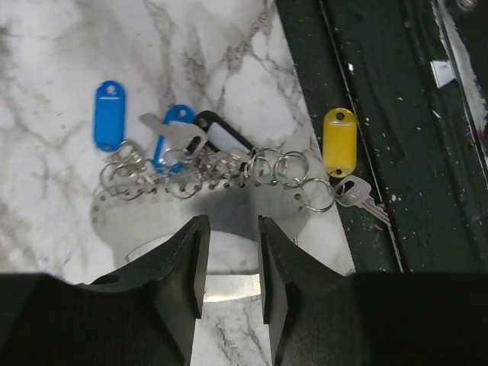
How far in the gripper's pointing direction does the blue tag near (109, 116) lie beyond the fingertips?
About 8.7 cm

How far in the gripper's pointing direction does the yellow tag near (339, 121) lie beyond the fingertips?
About 7.7 cm

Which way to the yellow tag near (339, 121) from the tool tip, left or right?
Right

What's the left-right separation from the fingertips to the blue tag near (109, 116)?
Left 8.7 cm

